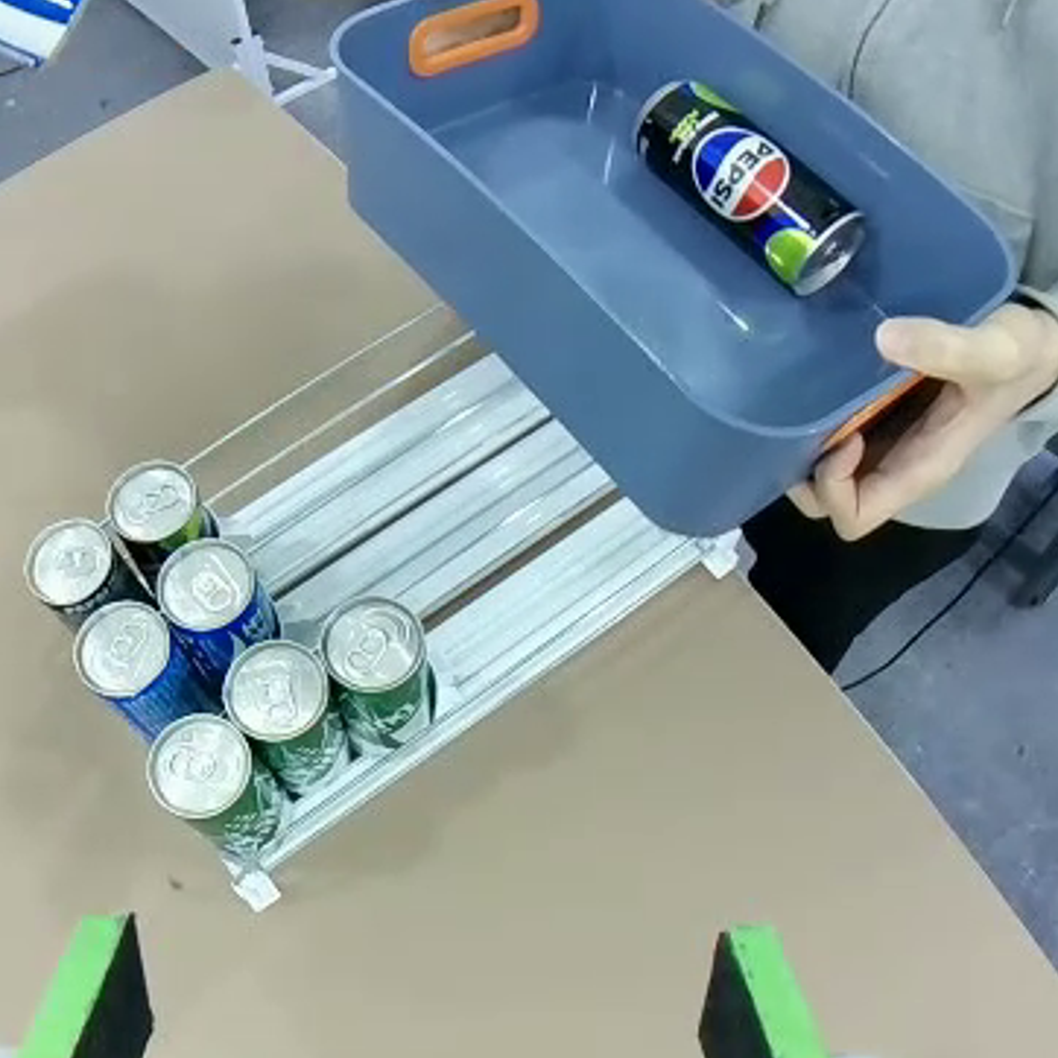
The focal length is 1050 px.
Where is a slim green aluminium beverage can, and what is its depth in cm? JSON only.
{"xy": [372, 644], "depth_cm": 51.8}
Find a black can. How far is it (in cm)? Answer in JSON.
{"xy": [802, 232], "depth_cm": 44.1}
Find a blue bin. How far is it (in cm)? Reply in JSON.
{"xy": [685, 328], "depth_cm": 48.7}
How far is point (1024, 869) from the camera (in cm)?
144.8
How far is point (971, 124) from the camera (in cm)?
43.7
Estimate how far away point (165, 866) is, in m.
0.626
